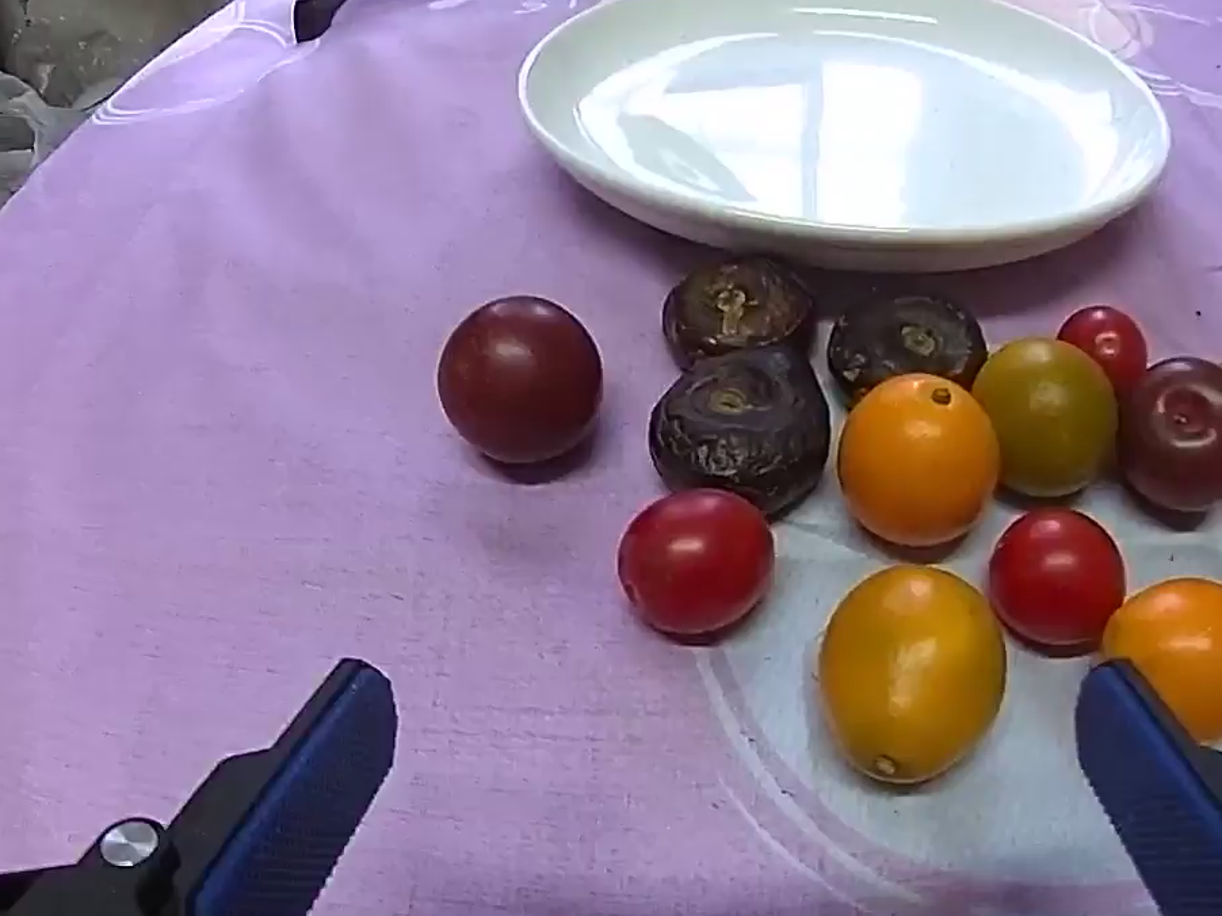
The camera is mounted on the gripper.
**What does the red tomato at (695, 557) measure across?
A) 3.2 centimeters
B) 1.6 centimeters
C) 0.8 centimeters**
A

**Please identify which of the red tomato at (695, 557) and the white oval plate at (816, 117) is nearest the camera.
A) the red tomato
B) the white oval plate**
A

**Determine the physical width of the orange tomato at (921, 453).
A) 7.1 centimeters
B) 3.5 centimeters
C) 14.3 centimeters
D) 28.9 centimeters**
B

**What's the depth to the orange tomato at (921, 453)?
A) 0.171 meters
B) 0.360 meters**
A

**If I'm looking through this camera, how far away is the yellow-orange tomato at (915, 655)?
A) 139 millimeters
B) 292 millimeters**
A

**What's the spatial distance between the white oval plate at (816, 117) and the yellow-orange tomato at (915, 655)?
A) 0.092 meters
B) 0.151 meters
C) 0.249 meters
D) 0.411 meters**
C

